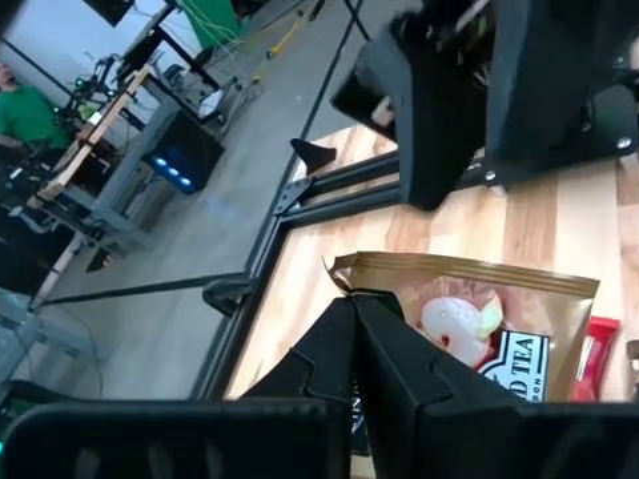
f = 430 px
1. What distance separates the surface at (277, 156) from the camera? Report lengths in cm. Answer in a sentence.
The z-distance from the camera to the surface at (277, 156) is 294.8 centimetres.
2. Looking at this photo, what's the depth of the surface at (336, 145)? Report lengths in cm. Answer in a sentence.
The surface at (336, 145) lies at roughly 68.0 centimetres from the camera.
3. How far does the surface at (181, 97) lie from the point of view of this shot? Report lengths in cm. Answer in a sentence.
The surface at (181, 97) lies at roughly 408.5 centimetres from the camera.
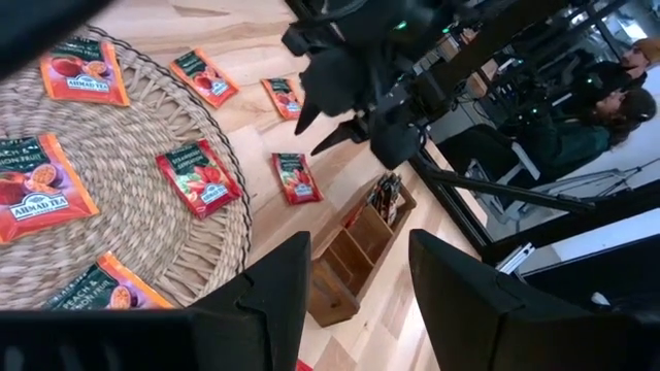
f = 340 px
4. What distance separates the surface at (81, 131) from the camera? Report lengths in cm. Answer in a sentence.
The z-distance from the camera to the surface at (81, 131) is 29.1 centimetres.
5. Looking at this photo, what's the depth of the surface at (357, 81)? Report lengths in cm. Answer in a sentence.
The surface at (357, 81) lies at roughly 30.1 centimetres from the camera.
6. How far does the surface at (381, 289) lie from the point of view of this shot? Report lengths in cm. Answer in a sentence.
The surface at (381, 289) lies at roughly 47.6 centimetres from the camera.
